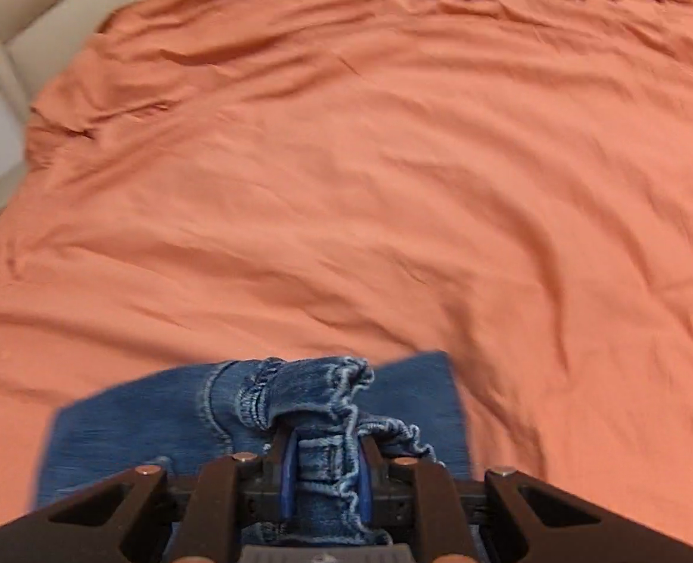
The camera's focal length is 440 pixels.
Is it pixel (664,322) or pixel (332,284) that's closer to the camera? Pixel (664,322)
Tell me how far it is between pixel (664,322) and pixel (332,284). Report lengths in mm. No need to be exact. 225 mm
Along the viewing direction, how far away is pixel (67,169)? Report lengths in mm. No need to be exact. 679 mm
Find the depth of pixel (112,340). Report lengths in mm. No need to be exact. 354 mm
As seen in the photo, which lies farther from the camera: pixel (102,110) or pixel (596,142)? Pixel (102,110)
